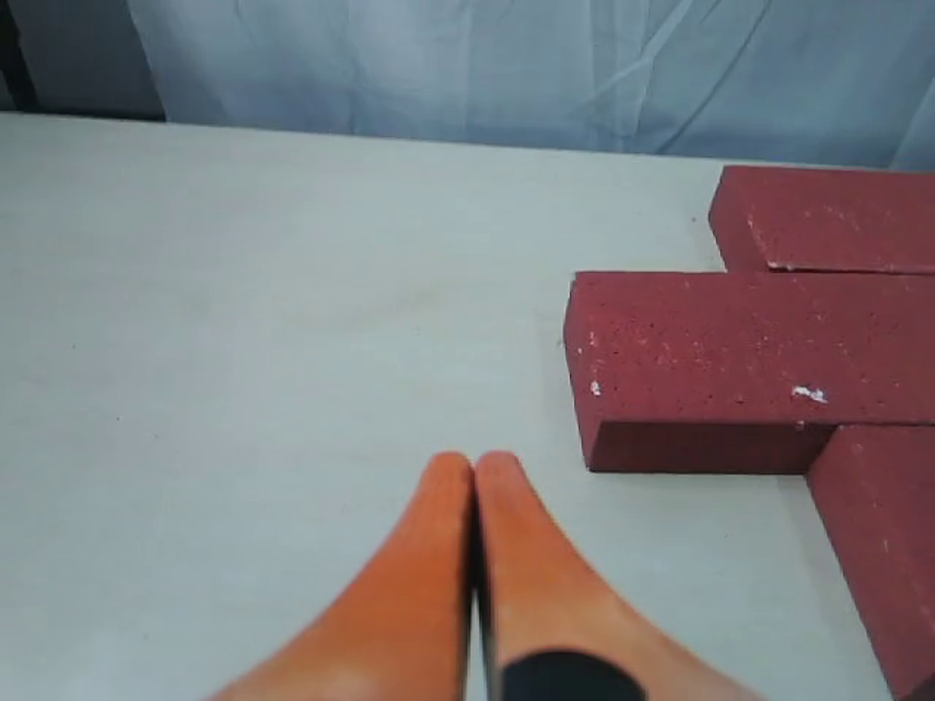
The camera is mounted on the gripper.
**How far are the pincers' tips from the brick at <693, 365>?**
About 313mm.

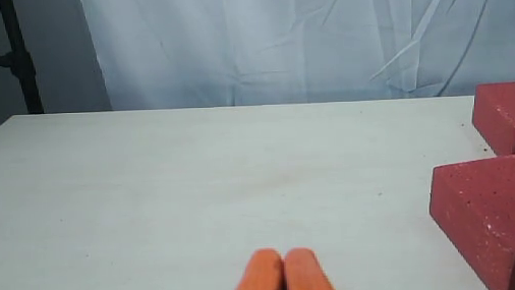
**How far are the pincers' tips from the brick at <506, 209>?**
About 306mm.

